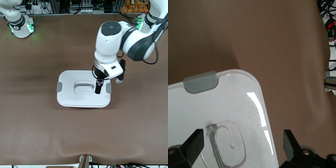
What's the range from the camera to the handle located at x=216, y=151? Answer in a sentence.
The handle located at x=216, y=151 has a depth from the camera of 29.2 cm.
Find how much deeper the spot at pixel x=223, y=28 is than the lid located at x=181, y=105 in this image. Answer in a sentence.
The depth of the spot at pixel x=223, y=28 exceeds that of the lid located at x=181, y=105 by 14.6 cm.
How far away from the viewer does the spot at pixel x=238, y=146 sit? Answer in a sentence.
From the lens, the spot at pixel x=238, y=146 is about 30.6 cm away.
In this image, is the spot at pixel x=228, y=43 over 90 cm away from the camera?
No
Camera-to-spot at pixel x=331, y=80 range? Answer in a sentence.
The spot at pixel x=331, y=80 lies at roughly 48.7 cm from the camera.
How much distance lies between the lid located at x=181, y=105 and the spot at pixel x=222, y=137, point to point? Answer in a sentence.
The Euclidean distance from the lid located at x=181, y=105 to the spot at pixel x=222, y=137 measures 10.9 cm.
